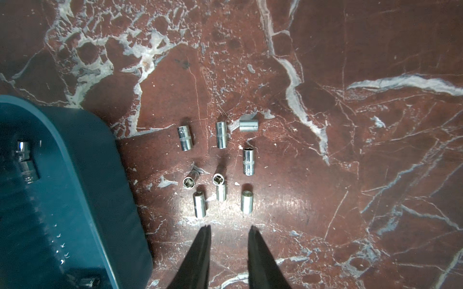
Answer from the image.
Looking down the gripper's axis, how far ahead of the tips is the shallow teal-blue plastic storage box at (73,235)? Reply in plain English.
Along the tool axis, the shallow teal-blue plastic storage box at (73,235) sits beyond the tool tip by 8.1 centimetres.
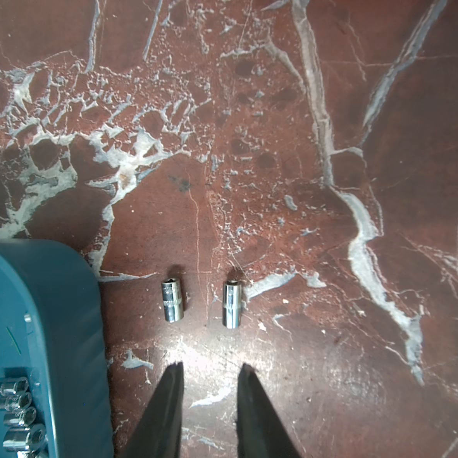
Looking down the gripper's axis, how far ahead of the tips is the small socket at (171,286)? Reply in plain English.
Along the tool axis, the small socket at (171,286) sits beyond the tool tip by 7.4 centimetres.
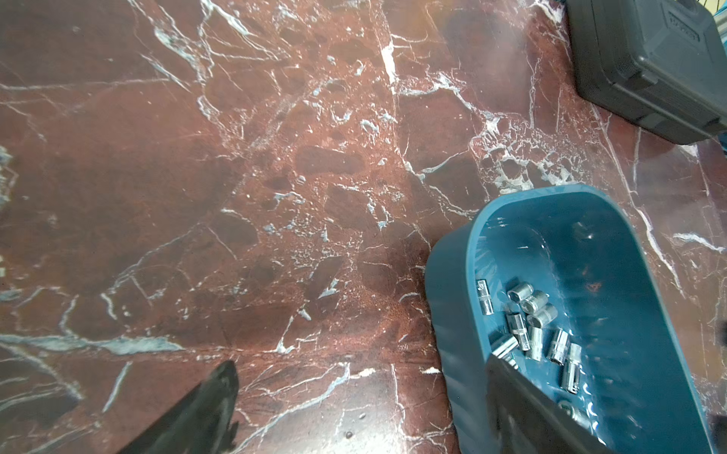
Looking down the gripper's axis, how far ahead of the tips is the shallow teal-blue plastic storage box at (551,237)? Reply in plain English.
Along the tool axis, the shallow teal-blue plastic storage box at (551,237) sits beyond the tool tip by 14.6 centimetres.
